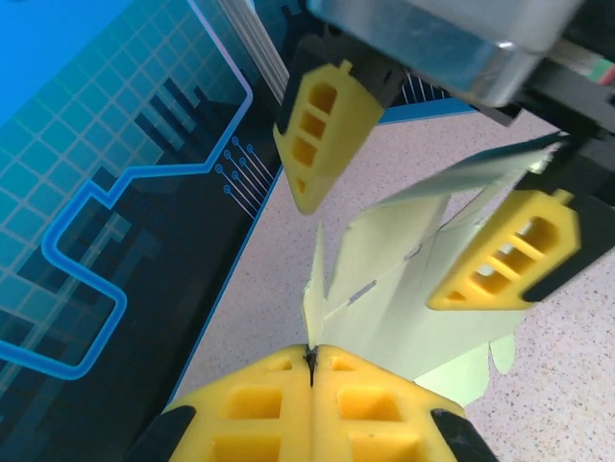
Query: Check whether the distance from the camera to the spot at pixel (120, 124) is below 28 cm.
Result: no
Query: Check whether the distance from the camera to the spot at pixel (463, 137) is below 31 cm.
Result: no
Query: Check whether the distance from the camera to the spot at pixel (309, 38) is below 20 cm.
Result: yes
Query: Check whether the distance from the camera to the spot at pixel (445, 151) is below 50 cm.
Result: no
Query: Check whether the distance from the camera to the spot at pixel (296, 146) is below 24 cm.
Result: yes
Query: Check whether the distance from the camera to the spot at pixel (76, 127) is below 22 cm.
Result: no
